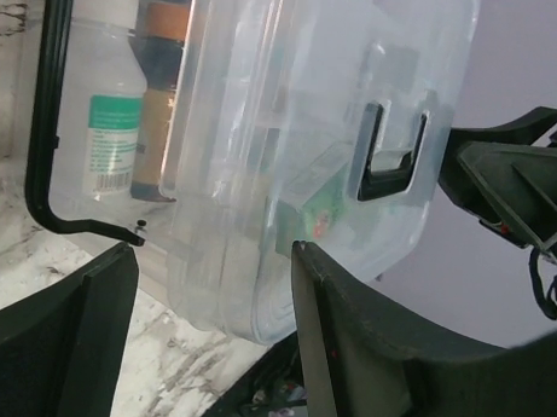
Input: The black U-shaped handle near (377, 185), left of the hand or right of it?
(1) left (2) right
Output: 2
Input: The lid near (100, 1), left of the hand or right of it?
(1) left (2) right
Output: 1
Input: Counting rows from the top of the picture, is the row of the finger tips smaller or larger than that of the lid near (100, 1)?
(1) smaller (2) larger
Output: 2
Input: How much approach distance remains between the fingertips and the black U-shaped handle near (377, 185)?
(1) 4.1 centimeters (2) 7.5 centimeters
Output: 2
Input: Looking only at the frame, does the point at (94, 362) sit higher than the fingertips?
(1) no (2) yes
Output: 1
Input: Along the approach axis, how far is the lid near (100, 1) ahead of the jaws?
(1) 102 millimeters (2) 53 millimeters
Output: 1
